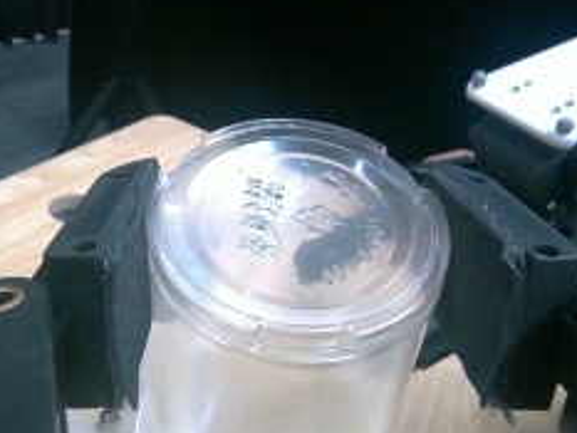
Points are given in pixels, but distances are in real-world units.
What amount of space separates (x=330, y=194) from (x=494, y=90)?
168 millimetres

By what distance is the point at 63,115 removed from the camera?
6.242 feet

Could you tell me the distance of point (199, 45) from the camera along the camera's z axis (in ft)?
4.588

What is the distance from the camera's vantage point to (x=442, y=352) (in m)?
0.235

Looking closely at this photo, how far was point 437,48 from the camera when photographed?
3.695ft

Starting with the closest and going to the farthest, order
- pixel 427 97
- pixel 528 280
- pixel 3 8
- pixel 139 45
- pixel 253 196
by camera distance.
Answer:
pixel 528 280
pixel 253 196
pixel 427 97
pixel 139 45
pixel 3 8

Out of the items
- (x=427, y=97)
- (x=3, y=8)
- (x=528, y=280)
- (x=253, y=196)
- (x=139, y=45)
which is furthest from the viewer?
(x=3, y=8)

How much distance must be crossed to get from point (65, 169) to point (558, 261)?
56.2 centimetres

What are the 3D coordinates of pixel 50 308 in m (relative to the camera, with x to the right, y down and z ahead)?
(-0.033, 0.013, 0.072)

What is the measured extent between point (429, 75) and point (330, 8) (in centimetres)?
26.7

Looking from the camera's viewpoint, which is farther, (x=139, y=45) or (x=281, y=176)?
(x=139, y=45)

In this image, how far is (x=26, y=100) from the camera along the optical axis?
6.344 ft

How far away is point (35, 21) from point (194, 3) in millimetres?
1470

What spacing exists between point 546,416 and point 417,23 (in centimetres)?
88.8

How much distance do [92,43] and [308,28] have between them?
2.138ft

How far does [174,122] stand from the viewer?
2.333ft

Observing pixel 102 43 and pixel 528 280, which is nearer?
pixel 528 280

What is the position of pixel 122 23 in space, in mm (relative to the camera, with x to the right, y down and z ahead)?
(-464, -540, 1438)

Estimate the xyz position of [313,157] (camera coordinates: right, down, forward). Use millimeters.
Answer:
(5, -12, 106)

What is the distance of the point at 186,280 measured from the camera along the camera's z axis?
0.083 m

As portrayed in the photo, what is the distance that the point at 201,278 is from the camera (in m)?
0.084

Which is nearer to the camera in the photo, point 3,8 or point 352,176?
point 352,176

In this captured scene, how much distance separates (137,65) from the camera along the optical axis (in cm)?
149.7
